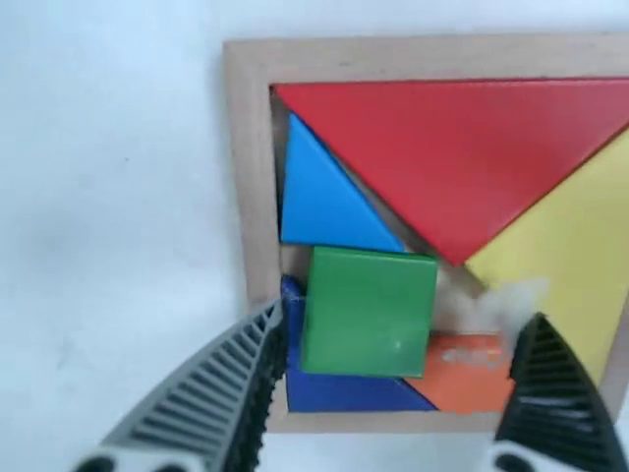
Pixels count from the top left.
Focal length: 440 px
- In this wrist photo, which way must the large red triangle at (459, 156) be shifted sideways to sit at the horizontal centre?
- Left
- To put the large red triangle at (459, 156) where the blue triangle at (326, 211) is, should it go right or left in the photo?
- Left
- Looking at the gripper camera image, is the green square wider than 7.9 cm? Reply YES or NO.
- NO
